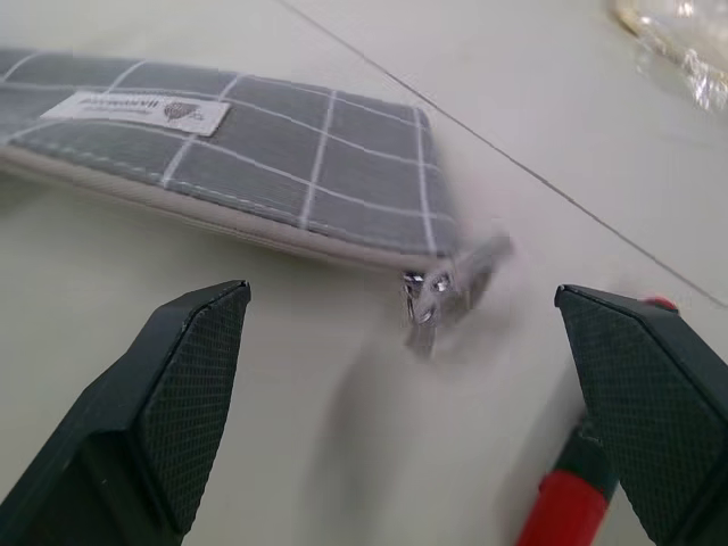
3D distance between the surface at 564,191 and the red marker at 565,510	16.2 cm.
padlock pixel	Not visible.
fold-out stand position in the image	Not in the image.
